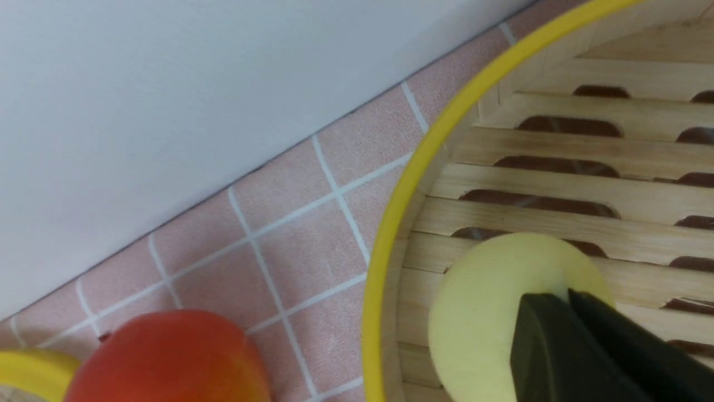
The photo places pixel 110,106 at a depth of 5.9 in.
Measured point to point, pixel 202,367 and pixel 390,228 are 3.4 in apart.
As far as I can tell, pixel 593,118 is 7.1 in from the camera.
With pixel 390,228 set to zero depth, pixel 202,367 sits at 1.0 in.
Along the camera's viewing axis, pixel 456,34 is 8.2 in out.
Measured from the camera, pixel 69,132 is 6.0 in away.
